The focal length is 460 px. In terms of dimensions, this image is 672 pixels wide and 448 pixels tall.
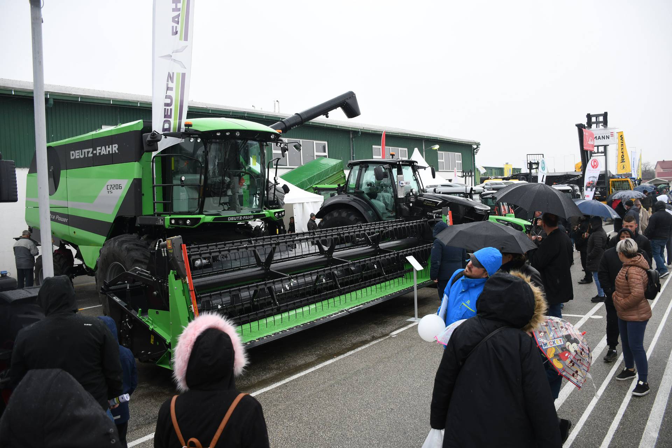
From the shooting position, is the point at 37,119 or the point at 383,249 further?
the point at 383,249

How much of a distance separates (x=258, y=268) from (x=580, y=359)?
4.17m

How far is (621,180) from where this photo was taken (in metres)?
25.6

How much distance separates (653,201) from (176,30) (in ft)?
59.6

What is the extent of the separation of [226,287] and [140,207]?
2481 mm

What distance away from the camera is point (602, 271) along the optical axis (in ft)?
16.9

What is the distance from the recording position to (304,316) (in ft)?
19.9

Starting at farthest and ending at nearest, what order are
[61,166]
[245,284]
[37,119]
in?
[61,166]
[245,284]
[37,119]

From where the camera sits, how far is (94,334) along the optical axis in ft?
9.22

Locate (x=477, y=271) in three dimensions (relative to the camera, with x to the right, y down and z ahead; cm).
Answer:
(105, 35, 340)

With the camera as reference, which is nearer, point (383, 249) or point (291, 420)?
point (291, 420)

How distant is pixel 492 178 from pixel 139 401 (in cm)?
2980

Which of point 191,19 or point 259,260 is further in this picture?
point 191,19

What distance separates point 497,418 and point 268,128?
5758mm

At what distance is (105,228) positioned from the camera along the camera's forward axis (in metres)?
7.85

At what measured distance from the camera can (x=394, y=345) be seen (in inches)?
249

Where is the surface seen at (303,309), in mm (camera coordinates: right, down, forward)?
(-444, 1169, 6273)

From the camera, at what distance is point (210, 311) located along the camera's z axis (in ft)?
17.4

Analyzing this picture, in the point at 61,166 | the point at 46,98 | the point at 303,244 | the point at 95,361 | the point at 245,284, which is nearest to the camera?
the point at 95,361

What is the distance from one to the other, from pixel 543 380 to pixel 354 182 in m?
7.99

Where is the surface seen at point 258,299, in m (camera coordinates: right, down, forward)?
(-0.99, 0.96, 5.82)

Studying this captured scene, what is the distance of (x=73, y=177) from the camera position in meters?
8.74

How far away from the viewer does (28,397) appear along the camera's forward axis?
56.7 inches
